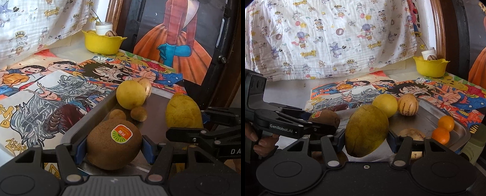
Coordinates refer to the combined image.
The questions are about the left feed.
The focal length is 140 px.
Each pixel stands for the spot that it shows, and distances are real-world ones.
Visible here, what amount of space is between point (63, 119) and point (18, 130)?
67 millimetres

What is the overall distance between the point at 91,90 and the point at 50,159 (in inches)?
8.85

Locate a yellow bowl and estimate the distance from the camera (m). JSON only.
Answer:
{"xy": [103, 44], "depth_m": 0.582}

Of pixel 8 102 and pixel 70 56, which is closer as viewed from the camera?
pixel 8 102

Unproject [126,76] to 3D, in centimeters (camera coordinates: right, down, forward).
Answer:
(2.0, -7.2, 44.9)

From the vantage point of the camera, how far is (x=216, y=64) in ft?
2.878

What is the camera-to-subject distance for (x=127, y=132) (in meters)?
0.129

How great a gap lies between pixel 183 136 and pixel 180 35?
3.043ft

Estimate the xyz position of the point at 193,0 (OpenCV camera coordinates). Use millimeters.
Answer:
(529, -700, 713)

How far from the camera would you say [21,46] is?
29.2cm

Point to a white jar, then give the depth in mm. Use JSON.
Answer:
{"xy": [104, 28], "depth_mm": 569}

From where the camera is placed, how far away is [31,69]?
33.2 centimetres

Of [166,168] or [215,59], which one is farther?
[215,59]

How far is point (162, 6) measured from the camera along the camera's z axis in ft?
2.590

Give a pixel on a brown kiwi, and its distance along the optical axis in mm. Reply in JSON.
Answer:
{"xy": [113, 144], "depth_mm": 115}

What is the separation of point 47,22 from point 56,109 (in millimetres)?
320

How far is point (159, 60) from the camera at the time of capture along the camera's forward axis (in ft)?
3.187

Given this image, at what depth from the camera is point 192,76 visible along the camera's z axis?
0.967 m

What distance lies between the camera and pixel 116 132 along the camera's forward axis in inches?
4.94

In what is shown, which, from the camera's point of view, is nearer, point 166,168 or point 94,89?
point 166,168
